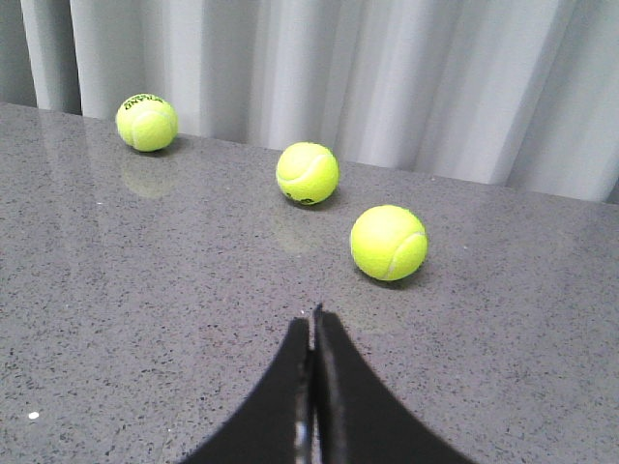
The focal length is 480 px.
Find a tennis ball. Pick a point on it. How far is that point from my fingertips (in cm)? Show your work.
Where the fingertips would meet: at (318, 351), depth ≈ 11.7 cm
Tennis ball: at (147, 120), depth ≈ 54.4 cm
Ahead = object depth - fingertip depth = 54.4 - 11.7 = 42.7 cm
Right of the fingertips ≈ -18.4 cm
Down from the fingertips ≈ -14.6 cm
Straight-line distance = sqrt(ahead^2 + right^2 + down^2) = sqrt(42.7^2 + (-18.4)^2 + (-14.6)^2) = 48.7 cm
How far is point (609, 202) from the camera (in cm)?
65.1
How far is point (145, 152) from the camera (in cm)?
58.0
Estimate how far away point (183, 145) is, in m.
0.613
